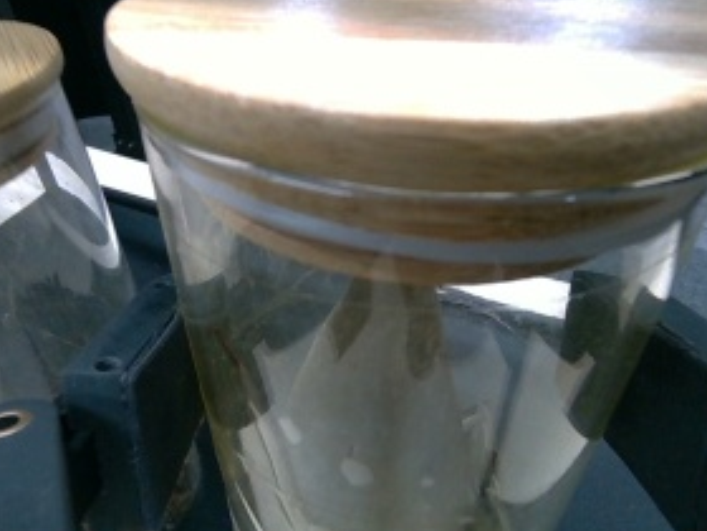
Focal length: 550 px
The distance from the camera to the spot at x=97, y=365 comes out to seven centimetres.
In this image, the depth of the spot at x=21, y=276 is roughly eleven centimetres.
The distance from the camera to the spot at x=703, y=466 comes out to seven centimetres.
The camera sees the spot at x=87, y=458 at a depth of six centimetres.
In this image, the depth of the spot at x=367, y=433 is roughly six centimetres.
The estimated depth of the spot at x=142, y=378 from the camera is seven centimetres.
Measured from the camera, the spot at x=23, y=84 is nine centimetres away.
